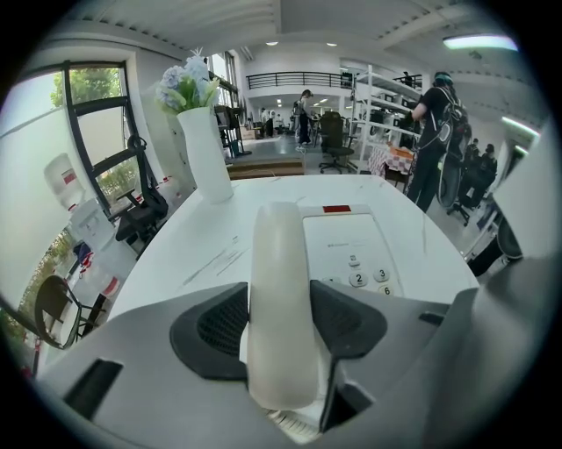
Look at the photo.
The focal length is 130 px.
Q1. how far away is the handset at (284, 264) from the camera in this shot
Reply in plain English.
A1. The depth is 0.102 metres.

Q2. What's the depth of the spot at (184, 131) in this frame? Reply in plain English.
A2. 0.237 metres.

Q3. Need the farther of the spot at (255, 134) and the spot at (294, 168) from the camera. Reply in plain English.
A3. My answer is the spot at (255, 134).

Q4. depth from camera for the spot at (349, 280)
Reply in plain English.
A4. Its depth is about 0.129 metres.

